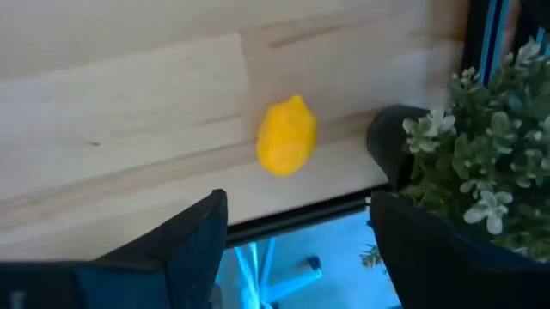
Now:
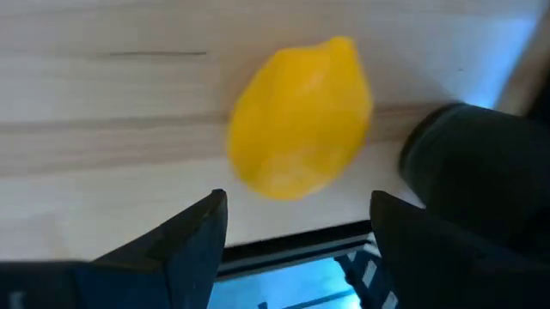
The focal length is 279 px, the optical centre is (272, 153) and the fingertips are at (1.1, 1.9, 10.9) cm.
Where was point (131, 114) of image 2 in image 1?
[212, 146]
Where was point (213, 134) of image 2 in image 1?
[250, 150]
